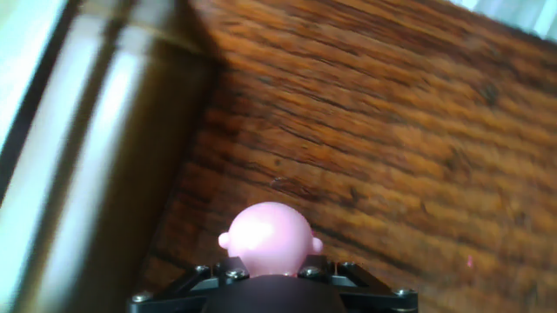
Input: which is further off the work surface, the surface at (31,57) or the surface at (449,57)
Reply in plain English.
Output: The surface at (31,57) is higher.
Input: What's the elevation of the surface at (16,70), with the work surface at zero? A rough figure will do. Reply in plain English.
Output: It's 0.02 m up.
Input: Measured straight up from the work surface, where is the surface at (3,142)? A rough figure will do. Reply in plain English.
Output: It's 0.02 m up.
